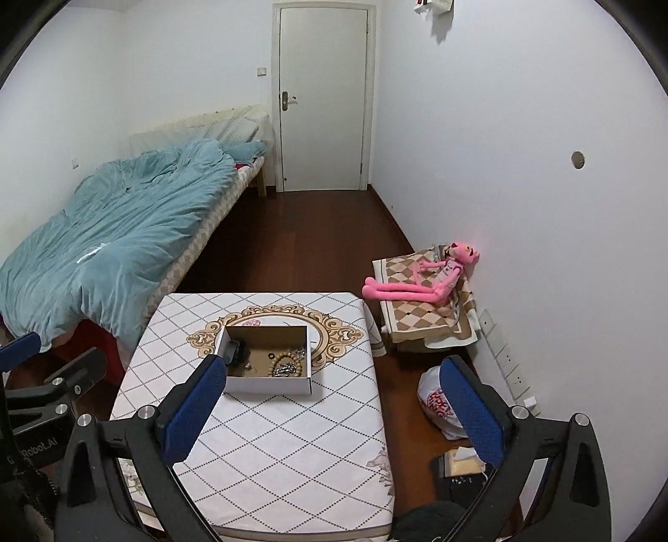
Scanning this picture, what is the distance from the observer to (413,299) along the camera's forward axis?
985 mm

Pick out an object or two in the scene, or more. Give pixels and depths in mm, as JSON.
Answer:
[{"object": "pink plush toy", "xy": [422, 284], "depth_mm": 1069}, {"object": "closed door", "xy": [324, 96], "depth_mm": 1910}, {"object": "white plastic bag", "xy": [439, 407], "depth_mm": 693}]

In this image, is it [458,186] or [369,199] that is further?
[369,199]

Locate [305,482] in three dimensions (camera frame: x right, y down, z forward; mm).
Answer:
(-42, 321, 324)

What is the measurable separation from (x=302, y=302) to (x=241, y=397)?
0.29 meters

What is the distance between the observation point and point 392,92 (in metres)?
1.50

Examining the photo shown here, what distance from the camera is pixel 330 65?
170.5 cm

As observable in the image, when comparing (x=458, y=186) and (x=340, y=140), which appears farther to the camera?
(x=340, y=140)

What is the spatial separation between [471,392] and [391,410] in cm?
90.0

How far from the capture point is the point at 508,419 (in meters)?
0.06

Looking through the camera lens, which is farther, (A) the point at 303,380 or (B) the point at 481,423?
(A) the point at 303,380

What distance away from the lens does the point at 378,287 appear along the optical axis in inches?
40.34

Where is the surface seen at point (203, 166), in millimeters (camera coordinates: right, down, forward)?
(-788, -717, 1317)

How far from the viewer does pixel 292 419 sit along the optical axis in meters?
0.41

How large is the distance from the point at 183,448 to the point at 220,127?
2.54 metres

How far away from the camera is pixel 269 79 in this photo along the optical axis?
1.73m

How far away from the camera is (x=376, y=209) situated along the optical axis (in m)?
2.21

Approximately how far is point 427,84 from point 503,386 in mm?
1465
